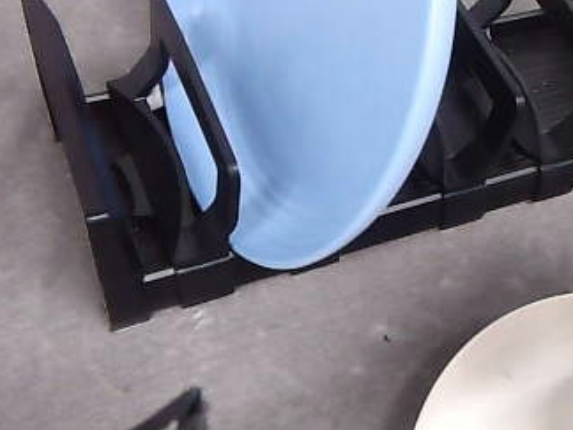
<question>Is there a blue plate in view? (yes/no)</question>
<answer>Yes</answer>
